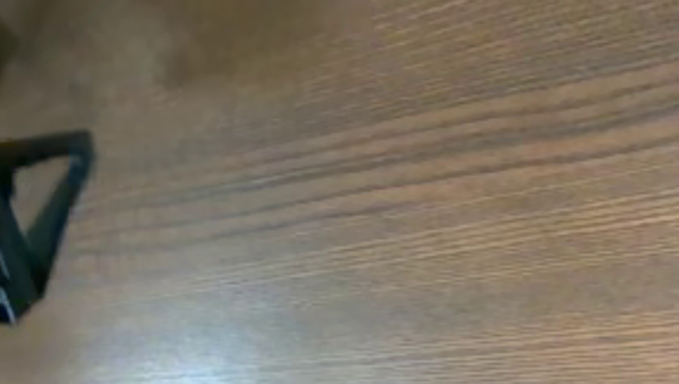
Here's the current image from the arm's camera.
- distance camera to the point at [642, 17]: 25.7 cm
- camera-to-point at [412, 259] distance: 32.4 cm
- the point at [365, 316] depth estimate: 34.3 cm
